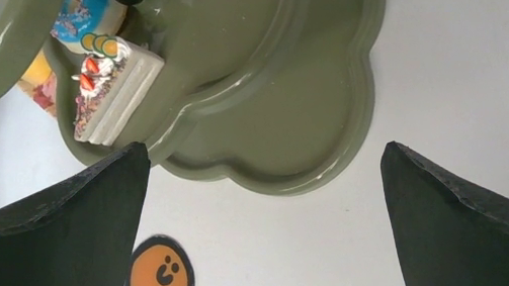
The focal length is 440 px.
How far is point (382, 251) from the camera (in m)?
0.32
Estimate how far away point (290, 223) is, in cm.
36.5
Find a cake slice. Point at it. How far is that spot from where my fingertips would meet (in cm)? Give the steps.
Where the fingertips would meet: at (265, 150), depth ~ 14.9 cm
Cake slice: at (121, 66), depth ~ 27.4 cm
Ahead = object depth - fingertip depth = 27.4 - 14.9 = 12.5 cm
Right of the fingertips ~ -9.1 cm
Down from the fingertips ~ -3.9 cm
Straight-line distance = sqrt(ahead**2 + right**2 + down**2) = sqrt(12.5**2 + (-9.1)**2 + (-3.9)**2) = 15.9 cm
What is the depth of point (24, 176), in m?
0.57
